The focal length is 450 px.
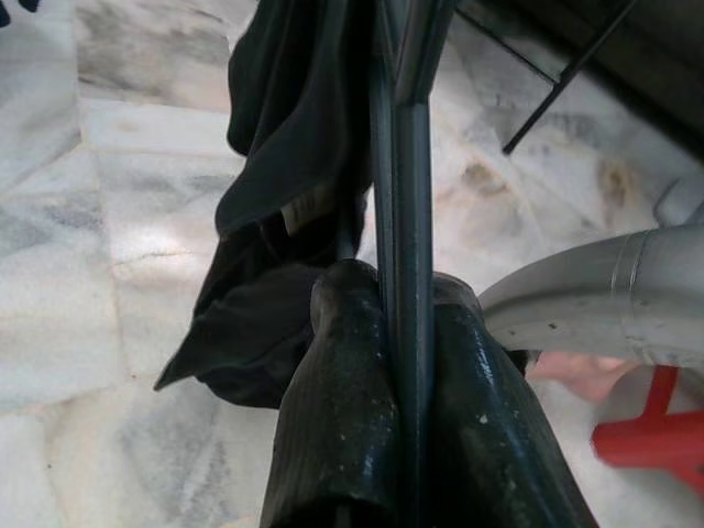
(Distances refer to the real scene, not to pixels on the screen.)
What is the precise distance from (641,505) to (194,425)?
828 mm

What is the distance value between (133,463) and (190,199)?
0.453 m

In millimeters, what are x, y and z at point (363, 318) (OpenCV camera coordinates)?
(1, 8, 69)

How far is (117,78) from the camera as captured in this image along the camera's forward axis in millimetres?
902

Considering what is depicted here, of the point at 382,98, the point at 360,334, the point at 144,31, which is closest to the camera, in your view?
the point at 360,334

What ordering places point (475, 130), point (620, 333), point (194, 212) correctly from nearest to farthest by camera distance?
point (620, 333) < point (194, 212) < point (475, 130)

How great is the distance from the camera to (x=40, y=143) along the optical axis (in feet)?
2.643

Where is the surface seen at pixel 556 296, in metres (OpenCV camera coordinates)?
(0.159, 0.026, 0.353)

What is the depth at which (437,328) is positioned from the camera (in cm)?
6.8

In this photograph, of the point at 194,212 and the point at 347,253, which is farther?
the point at 194,212

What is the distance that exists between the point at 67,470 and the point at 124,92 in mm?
693

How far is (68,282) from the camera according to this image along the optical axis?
0.715 metres

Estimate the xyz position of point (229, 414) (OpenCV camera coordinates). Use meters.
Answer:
(-0.198, 0.235, 0.694)

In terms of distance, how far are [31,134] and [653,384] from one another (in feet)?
4.133

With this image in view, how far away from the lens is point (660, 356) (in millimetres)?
312

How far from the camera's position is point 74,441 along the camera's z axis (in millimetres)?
627

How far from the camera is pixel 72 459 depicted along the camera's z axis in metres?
0.618

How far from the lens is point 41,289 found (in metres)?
0.700

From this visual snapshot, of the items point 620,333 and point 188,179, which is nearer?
point 620,333

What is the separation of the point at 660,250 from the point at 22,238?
34.15 inches

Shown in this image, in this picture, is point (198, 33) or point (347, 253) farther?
point (198, 33)

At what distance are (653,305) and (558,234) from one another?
866 mm

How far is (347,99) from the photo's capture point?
0.103 meters
